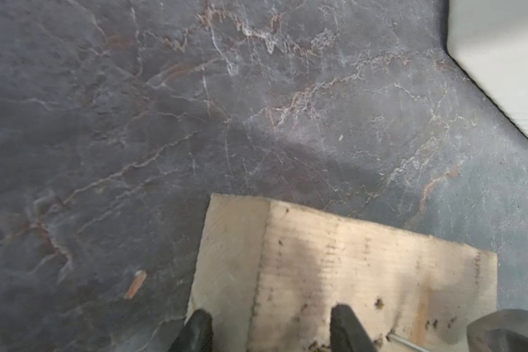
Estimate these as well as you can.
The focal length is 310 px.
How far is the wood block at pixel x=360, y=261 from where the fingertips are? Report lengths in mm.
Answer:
44 millimeters, roughly.
